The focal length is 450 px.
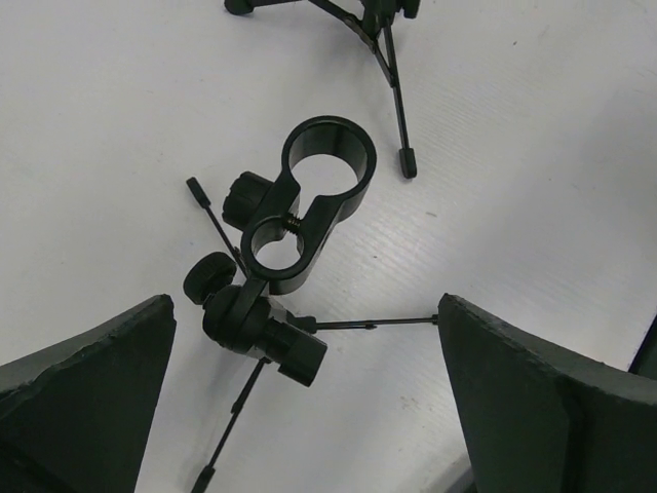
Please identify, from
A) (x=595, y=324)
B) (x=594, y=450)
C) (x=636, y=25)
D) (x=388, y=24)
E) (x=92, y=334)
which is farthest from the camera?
(x=636, y=25)

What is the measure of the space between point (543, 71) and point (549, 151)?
0.213 feet

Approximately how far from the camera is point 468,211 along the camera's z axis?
0.324 m

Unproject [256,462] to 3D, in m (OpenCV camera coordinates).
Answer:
(-0.048, 0.142, 0.289)

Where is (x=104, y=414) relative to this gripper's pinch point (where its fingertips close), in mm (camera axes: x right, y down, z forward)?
(-43, 17, -54)

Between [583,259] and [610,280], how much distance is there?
2.3cm

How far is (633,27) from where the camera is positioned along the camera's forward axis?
355mm

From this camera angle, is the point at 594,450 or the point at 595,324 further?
the point at 595,324

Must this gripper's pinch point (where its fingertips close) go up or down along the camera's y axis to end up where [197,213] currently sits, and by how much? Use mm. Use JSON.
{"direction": "up", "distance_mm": 44}

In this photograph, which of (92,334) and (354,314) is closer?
(92,334)

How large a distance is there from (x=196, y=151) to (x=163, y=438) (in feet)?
0.661

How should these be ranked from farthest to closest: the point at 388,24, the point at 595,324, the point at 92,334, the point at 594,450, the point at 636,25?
the point at 636,25 → the point at 595,324 → the point at 388,24 → the point at 92,334 → the point at 594,450

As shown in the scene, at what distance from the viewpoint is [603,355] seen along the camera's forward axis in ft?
1.012

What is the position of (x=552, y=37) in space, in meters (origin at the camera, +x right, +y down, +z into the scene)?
(0.174, -0.162, 0.351)

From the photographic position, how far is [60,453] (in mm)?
78

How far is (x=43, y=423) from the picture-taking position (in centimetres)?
7.3

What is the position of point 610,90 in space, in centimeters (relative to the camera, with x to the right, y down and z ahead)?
(21.4, -11.8, 34.4)

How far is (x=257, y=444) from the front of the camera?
0.956 ft

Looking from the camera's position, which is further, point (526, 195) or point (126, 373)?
point (526, 195)

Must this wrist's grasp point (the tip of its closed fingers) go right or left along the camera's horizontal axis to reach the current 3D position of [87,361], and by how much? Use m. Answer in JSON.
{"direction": "left", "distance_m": 0.043}

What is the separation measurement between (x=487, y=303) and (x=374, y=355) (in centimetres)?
8.7

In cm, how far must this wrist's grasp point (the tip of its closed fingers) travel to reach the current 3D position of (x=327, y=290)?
16.3

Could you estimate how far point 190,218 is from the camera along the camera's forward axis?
1.044 feet

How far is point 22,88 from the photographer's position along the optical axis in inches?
13.11

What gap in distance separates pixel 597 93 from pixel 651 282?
0.478ft

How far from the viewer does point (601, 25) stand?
354mm

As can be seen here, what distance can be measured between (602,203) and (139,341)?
332 millimetres
